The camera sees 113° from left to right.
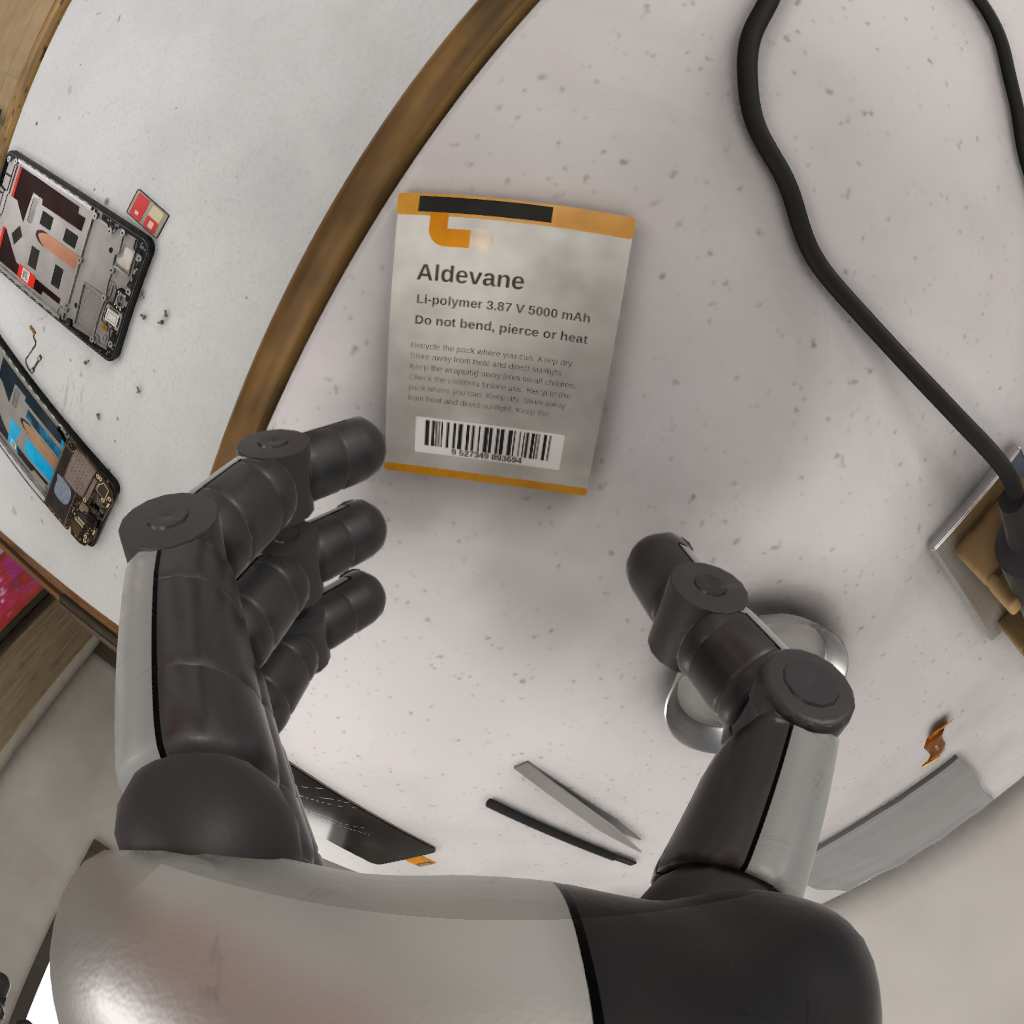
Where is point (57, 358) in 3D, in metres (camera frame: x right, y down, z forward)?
(-0.276, -0.093, 0.221)

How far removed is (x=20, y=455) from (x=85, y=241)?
0.18 metres

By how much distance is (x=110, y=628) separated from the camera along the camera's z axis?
1.092ft

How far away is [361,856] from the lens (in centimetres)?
31.9

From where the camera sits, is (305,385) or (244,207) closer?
(305,385)

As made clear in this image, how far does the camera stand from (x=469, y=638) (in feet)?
0.66

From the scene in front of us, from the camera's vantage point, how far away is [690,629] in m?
0.10

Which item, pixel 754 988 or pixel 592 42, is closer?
pixel 754 988

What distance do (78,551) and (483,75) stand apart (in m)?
0.39

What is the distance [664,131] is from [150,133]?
239mm

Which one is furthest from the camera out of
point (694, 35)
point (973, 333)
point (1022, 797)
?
point (1022, 797)

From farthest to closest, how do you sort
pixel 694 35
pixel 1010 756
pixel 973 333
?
pixel 1010 756 > pixel 973 333 > pixel 694 35

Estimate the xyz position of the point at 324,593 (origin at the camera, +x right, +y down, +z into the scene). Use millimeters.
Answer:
(-50, 22, 131)

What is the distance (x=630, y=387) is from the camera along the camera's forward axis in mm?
148

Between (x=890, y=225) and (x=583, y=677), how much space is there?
20.2 cm

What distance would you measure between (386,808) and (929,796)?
0.39 metres

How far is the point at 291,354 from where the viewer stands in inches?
5.87

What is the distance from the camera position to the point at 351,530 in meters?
0.12

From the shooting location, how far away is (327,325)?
0.14 meters

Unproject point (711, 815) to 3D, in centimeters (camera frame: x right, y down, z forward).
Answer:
(2.9, 4.4, 6.3)

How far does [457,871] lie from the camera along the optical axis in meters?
0.32

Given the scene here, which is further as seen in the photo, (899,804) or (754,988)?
(899,804)

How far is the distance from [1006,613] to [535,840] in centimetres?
30.1
